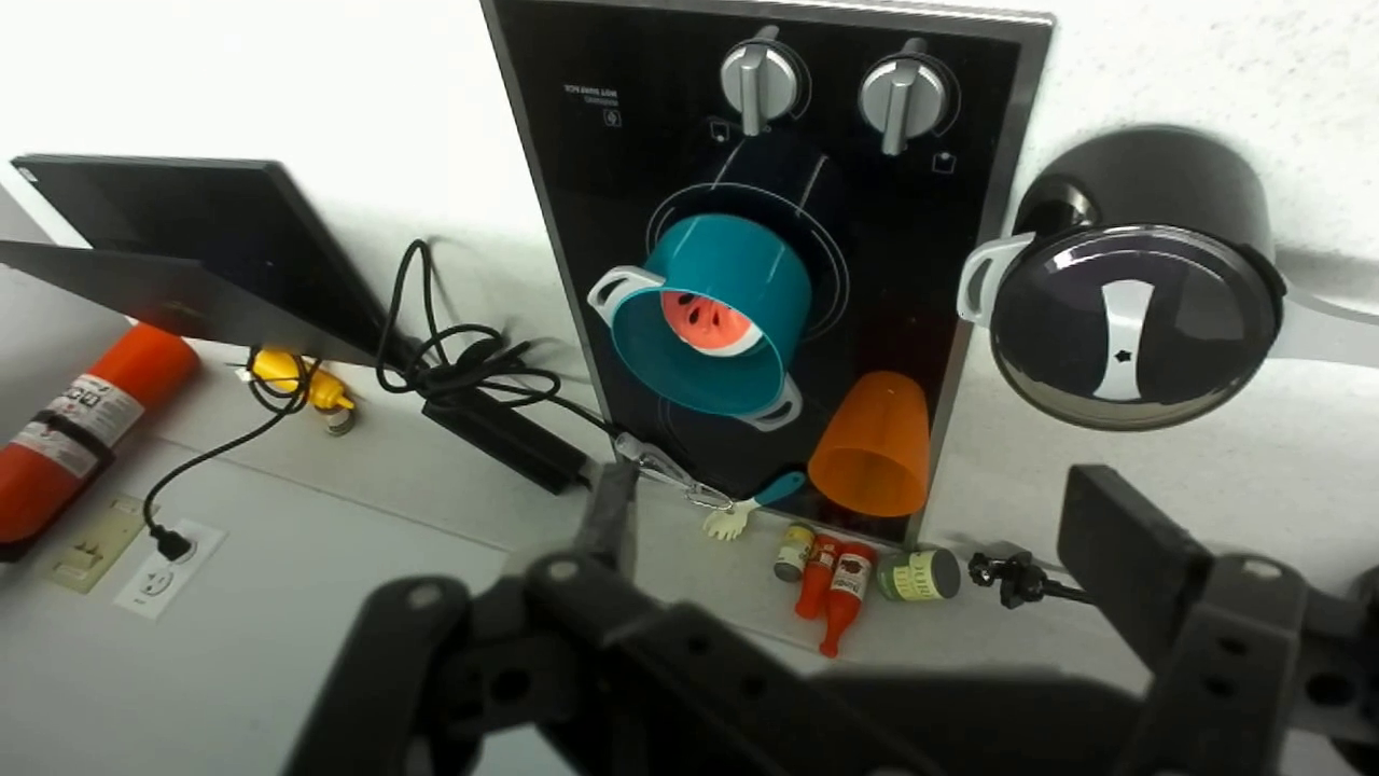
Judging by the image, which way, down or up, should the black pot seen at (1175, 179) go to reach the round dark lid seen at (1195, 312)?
down
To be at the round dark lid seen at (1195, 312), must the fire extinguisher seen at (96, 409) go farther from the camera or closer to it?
closer
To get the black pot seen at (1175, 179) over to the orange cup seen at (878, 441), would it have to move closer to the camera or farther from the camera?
farther
